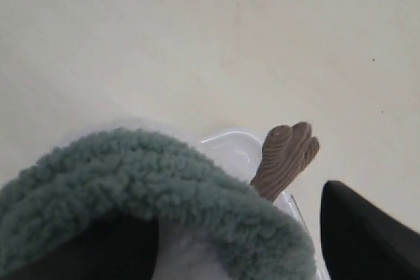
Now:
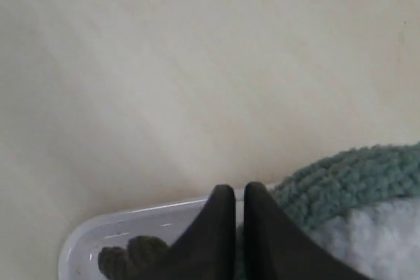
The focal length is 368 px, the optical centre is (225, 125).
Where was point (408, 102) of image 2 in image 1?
[249, 65]
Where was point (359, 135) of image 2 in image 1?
[209, 102]
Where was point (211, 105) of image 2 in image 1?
[69, 102]
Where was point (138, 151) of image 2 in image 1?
[8, 155]
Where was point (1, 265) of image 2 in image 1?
out of view
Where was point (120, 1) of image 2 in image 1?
out of view
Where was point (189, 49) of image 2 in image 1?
[42, 57]
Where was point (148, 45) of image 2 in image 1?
[3, 62]
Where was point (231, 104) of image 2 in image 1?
[88, 98]
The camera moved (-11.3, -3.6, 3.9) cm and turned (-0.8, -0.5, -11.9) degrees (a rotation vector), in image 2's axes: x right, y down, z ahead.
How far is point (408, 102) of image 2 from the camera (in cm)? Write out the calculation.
Match in image 1: (249, 65)
Lens distortion: small
Without the rotation = (249, 65) rotated by (0.8, 0.5, 11.9) degrees = (265, 66)
Parallax in x = 265 − 408 = -143 px
Pixels from centre = 265 − 225 = 40 px
Depth = (focal length × move right − pixels from centre × move ahead) / parallax = (368 × (-11.3) − 40 × 3.9) / (-143) = (-4158.4 − 156) / (-143) = -4314.4 / (-143) = 30.2 cm
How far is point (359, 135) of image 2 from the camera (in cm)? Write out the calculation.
Match in image 1: (209, 102)
Lens distortion: small
Without the rotation = (209, 102) rotated by (0.8, 0.5, 11.9) degrees = (218, 94)
Parallax in x = 218 − 359 = -141 px
Pixels from centre = 218 − 225 = -7 px
Depth = (focal length × move right − pixels from centre × move ahead) / parallax = (368 × (-11.3) − (-7) × 3.9) / (-141) = (-4158.4 − (-27.3)) / (-141) = -4131.1 / (-141) = 29.3 cm
